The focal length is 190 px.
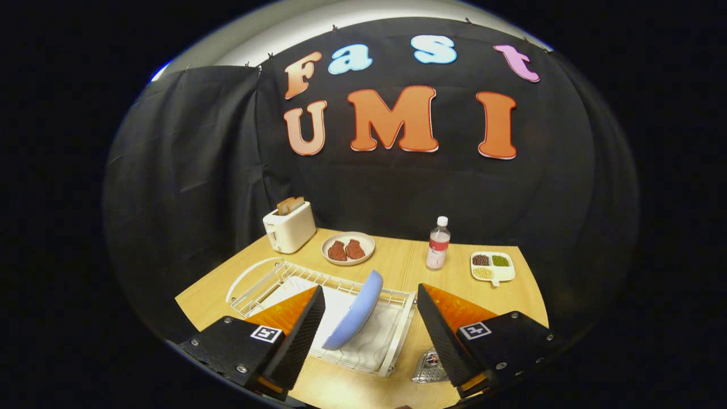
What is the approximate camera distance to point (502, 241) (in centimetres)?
61.5

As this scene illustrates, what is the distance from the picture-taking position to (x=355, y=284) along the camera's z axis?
0.40 m

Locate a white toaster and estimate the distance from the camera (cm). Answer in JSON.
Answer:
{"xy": [289, 227], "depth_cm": 61.2}

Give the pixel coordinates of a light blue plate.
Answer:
(357, 312)

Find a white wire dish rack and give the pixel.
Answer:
[391,352]

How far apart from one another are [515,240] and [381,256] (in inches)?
22.30

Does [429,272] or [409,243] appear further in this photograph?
[409,243]

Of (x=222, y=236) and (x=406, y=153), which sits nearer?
(x=406, y=153)

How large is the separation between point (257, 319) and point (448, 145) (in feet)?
2.24

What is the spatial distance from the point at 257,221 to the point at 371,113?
0.91 meters

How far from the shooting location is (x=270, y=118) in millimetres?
780

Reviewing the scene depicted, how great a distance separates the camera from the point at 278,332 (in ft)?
0.22

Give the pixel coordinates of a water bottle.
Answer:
[438, 243]

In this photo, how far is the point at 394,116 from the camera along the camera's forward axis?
0.59m

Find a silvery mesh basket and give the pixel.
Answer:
(430, 368)

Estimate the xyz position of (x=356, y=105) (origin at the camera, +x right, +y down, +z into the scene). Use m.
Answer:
(-0.050, -0.476, 0.618)

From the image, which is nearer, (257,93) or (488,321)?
(488,321)

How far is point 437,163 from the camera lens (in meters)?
0.61

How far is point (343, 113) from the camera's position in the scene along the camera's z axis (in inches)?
25.60

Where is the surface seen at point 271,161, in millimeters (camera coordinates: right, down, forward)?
(-548, -324, 912)

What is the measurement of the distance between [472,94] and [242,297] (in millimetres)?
986

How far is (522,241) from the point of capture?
571mm
